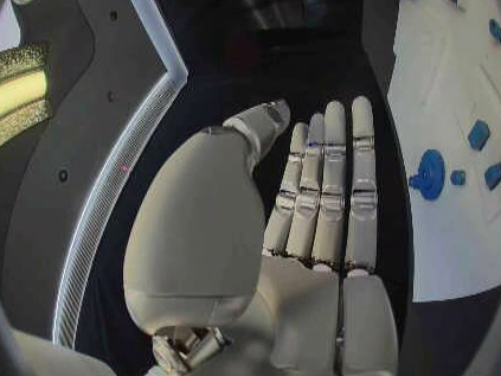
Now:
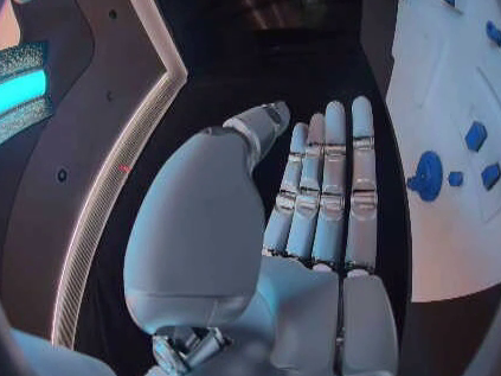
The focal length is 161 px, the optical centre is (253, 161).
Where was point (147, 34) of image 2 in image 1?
[147, 35]
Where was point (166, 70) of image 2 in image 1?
[166, 70]
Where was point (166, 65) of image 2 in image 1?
[166, 65]
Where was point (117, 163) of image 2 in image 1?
[117, 164]
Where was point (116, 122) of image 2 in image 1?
[117, 123]
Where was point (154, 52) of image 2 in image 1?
[155, 53]
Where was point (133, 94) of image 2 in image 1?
[133, 94]
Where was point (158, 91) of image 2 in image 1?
[158, 92]
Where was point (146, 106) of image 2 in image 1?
[146, 106]
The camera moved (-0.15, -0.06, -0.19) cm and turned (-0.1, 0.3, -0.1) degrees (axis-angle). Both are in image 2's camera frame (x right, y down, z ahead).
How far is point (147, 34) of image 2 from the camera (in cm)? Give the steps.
Same point in image 1: (147, 35)
Lens distortion: too large to triangulate
Depth by eye ≈ 130.6 cm
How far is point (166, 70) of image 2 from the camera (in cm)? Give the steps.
Same point in image 1: (166, 70)
Lens distortion: too large to triangulate
Depth by eye ≈ 154.8 cm
